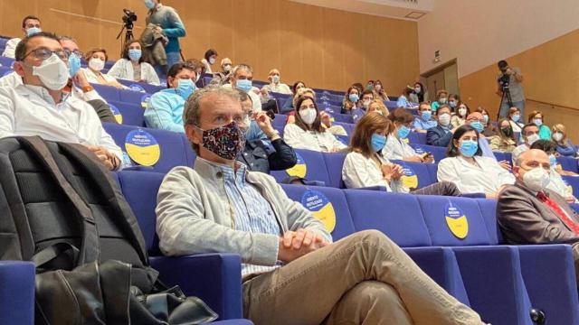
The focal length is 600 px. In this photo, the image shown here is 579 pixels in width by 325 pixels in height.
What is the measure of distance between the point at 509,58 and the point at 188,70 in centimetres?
731

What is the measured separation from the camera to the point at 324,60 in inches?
414

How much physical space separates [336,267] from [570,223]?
6.06 ft

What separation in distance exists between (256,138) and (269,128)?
0.59 ft

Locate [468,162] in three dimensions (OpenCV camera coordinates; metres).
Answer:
(1.11, 0.00, 3.69)

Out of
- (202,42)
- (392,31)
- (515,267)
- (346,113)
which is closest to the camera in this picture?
(515,267)

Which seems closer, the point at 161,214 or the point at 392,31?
the point at 161,214

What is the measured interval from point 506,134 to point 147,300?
542cm

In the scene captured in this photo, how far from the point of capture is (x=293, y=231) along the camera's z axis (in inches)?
60.5

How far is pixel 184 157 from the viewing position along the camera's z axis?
102 inches

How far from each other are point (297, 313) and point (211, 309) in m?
0.21

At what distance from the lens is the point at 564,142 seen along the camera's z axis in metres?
6.52

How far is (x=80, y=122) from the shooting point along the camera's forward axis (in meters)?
2.06

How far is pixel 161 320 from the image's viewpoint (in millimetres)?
1030

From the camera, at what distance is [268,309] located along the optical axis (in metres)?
1.29

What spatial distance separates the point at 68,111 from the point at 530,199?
77.1 inches

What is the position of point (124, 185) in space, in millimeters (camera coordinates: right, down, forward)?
(-409, 57, 1478)

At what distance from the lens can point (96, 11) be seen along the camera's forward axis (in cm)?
821

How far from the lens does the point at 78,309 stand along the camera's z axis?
94 centimetres

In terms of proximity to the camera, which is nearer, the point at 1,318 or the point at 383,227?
the point at 1,318

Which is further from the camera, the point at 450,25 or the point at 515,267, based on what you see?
the point at 450,25

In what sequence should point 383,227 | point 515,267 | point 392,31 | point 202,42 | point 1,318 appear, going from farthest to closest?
point 392,31
point 202,42
point 383,227
point 515,267
point 1,318

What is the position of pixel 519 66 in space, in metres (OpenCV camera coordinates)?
(3.56, -1.49, 9.20)
